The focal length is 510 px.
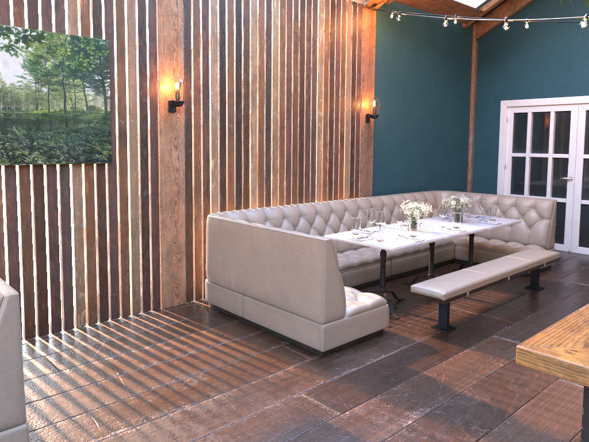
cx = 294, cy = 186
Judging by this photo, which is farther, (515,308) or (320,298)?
(515,308)

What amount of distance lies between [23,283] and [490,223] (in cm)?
450

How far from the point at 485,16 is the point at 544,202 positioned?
10.8ft

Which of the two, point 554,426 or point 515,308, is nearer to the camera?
point 554,426

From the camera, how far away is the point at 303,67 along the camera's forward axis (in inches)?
223

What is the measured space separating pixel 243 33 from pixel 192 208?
1.81 meters

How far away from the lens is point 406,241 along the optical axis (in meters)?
4.48

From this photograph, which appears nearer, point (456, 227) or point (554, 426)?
point (554, 426)

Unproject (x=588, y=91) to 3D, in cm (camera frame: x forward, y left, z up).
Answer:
(700, -405, 130)

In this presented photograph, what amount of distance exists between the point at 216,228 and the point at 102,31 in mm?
1897

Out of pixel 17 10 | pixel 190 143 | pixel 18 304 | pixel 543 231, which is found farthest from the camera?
pixel 543 231

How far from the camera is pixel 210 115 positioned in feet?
16.1

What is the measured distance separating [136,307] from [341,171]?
2880 mm

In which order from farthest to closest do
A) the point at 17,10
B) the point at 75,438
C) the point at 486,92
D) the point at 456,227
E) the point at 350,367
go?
the point at 486,92
the point at 456,227
the point at 17,10
the point at 350,367
the point at 75,438

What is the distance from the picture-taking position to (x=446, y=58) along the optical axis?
301 inches

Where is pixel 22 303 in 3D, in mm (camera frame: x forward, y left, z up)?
(3914, 2090, -899)

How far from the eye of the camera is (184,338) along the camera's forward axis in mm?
3981

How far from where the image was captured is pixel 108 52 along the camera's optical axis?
13.5ft

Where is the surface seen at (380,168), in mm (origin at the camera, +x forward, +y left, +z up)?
(6767, -1143, 236)

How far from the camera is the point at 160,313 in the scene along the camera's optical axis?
455 centimetres

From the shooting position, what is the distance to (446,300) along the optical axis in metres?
3.95

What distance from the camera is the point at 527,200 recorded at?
254 inches

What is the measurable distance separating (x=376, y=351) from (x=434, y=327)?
0.75m
